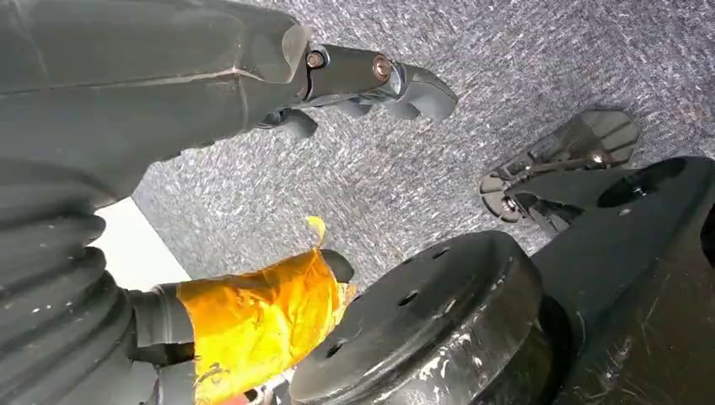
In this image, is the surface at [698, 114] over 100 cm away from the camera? nope
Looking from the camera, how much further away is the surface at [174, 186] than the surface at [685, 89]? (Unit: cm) around 57.2 cm
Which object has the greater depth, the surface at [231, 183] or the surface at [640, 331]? the surface at [231, 183]
